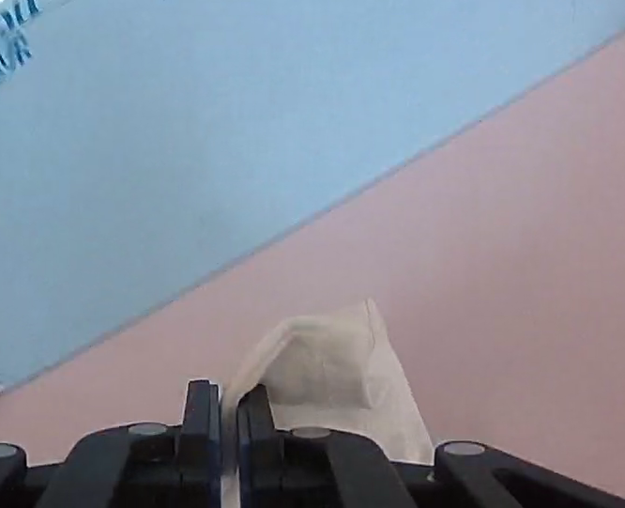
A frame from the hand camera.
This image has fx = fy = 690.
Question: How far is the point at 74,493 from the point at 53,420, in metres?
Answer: about 0.183 m

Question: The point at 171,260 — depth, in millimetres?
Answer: about 307 mm

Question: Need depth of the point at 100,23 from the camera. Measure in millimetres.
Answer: about 257 mm

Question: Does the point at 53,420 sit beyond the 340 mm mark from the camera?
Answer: no

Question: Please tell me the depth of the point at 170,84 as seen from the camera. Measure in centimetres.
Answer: about 27.6 cm

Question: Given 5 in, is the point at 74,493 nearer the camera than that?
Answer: yes

